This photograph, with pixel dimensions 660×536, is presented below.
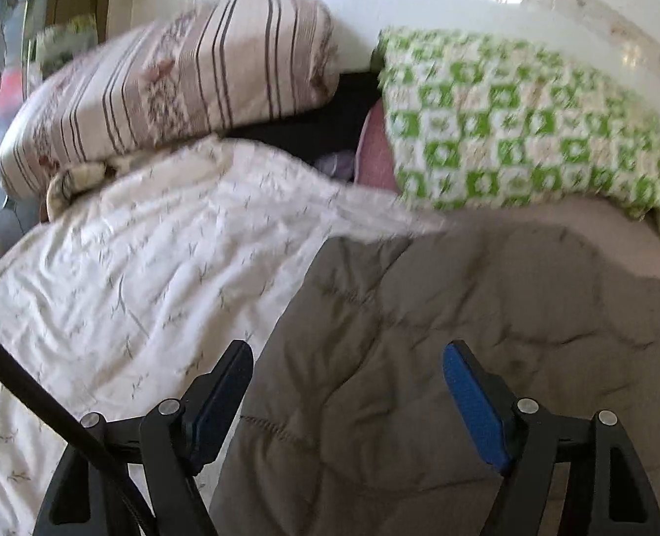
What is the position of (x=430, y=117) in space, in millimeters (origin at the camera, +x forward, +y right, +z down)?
(332, 125, -190)

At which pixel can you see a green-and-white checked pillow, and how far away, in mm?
(523, 132), 297 mm

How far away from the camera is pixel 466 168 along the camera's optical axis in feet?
1.086

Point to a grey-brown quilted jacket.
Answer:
[473,338]

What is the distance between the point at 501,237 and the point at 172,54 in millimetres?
498

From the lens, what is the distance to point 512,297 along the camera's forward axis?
16.7 cm

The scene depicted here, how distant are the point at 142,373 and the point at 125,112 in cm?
39.8

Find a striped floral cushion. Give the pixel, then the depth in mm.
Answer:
(179, 87), 350 mm

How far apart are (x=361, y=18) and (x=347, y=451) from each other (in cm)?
74.4

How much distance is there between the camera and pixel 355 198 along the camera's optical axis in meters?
0.410

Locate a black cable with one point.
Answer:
[31,402]

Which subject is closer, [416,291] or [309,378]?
[309,378]

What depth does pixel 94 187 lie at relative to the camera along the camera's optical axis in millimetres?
386

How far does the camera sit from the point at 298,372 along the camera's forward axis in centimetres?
15.0

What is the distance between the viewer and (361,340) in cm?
16.7

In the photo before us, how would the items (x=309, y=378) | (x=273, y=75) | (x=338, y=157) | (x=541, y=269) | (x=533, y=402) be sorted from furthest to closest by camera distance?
(x=338, y=157) → (x=273, y=75) → (x=541, y=269) → (x=309, y=378) → (x=533, y=402)

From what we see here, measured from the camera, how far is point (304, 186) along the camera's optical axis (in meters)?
0.417

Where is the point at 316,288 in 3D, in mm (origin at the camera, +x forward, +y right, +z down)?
(197, -9, 13)

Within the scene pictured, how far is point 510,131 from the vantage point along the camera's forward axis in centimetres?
30.4

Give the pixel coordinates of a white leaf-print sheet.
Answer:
(154, 269)

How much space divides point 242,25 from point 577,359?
1.834ft

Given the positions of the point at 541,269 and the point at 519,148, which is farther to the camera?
the point at 519,148
